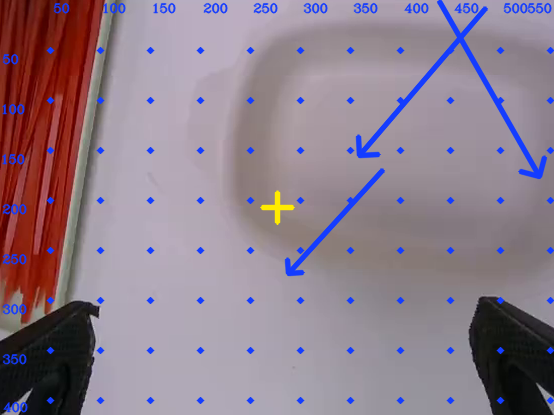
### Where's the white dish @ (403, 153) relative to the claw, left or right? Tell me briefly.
Right, I think.

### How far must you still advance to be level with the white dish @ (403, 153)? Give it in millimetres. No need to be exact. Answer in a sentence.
I'd say 157 mm.

